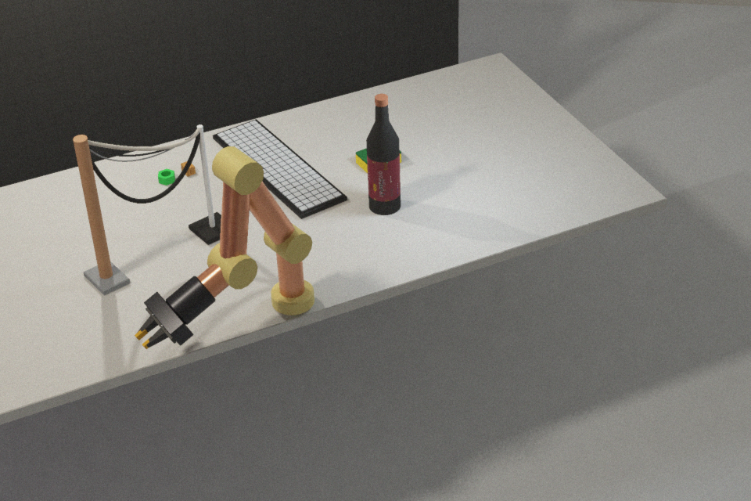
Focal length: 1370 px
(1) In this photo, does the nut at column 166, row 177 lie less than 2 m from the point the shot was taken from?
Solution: No.
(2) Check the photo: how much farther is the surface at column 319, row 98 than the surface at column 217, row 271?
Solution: Estimated 1.25 m.
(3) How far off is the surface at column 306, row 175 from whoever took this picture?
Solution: About 3.36 m.
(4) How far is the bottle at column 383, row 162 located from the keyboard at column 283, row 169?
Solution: Straight line: 0.33 m.
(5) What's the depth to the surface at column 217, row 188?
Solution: I'd estimate 3.35 m.
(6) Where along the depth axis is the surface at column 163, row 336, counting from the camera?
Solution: Estimated at 2.74 m.
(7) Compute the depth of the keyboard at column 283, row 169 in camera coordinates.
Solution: Maybe 3.38 m.
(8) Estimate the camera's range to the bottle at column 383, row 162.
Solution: 3.15 m, roughly.
